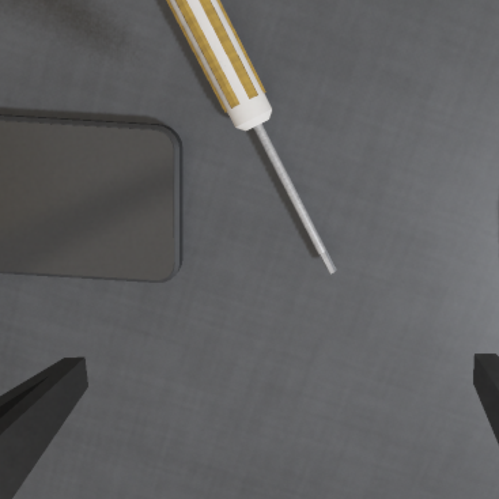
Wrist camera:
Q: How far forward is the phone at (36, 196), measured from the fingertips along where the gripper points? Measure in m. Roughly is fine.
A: 0.12 m in the pointing direction.
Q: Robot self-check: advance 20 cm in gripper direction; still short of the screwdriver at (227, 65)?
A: No
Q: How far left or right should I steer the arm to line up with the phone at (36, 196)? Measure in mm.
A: Best guess: 113 mm left.
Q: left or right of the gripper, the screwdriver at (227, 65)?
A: That's left.
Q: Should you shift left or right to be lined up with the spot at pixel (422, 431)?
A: Right, I think.
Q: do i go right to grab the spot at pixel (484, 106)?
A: Yes
